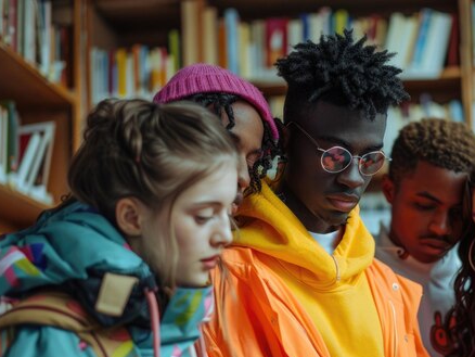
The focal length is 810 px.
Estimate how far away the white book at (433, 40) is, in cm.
344.5
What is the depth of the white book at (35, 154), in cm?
329.5
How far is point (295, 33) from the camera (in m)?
3.471
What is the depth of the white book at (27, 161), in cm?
318.1
